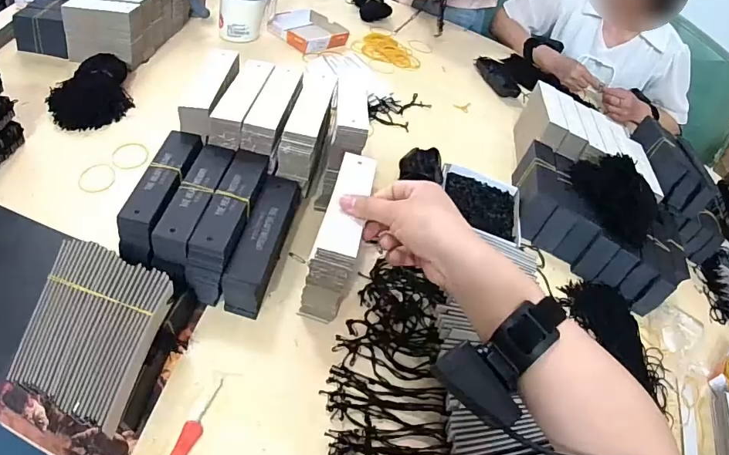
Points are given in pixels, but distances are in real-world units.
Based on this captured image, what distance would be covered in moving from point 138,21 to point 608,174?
68.1 centimetres

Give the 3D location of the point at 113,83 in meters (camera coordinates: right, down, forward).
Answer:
(-0.333, -0.208, 0.561)

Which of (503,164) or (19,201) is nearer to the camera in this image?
(19,201)

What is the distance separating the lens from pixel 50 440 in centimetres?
29.2

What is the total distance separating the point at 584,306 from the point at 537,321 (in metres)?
0.30

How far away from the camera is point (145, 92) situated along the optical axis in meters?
0.60

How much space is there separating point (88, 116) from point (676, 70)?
1214mm

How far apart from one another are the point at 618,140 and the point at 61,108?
0.80 metres

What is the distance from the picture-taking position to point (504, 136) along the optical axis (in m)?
0.76

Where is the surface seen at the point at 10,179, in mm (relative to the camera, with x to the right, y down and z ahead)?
(-411, -76, 445)

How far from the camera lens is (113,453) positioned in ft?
1.00

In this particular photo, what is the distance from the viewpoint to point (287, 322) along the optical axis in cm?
42.6

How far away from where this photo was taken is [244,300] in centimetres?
40.2

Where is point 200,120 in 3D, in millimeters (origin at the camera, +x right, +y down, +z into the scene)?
(-158, -109, 438)

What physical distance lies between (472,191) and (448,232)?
25.8 cm

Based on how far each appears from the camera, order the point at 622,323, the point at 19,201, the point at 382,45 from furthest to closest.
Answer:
the point at 382,45 → the point at 622,323 → the point at 19,201

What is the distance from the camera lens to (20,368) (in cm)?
26.5

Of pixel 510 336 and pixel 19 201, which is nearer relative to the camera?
pixel 510 336

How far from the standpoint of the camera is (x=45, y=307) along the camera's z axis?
0.30 metres

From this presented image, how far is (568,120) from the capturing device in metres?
0.64

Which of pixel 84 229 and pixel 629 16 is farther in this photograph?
pixel 629 16

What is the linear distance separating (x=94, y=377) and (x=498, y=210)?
486mm

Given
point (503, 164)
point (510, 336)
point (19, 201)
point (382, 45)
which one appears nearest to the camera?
point (510, 336)
